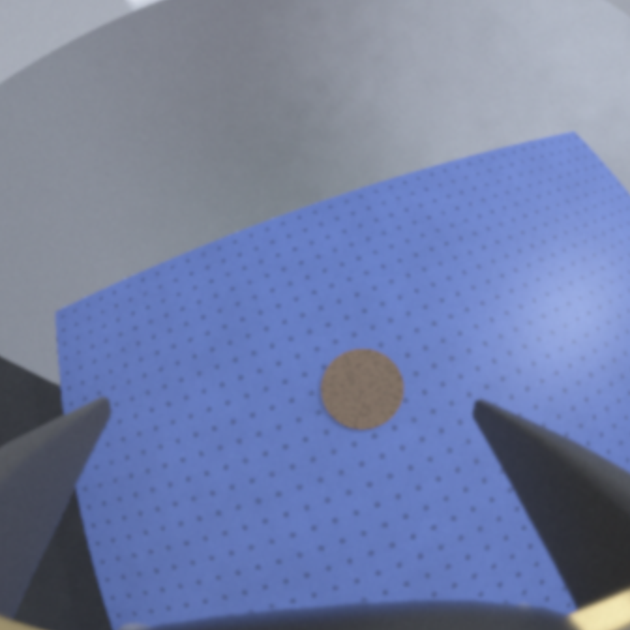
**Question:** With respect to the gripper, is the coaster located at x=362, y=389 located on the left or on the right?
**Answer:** right

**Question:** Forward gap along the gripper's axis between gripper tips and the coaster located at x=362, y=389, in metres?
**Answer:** roughly 0.271 metres

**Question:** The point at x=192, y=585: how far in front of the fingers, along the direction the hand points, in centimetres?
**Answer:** roughly 16.5 centimetres

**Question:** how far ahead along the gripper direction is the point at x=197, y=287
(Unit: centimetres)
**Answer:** roughly 38.6 centimetres

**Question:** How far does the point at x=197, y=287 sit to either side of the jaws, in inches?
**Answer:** left 4.0 inches

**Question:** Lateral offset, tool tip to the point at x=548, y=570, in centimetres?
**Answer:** right 27.0 centimetres

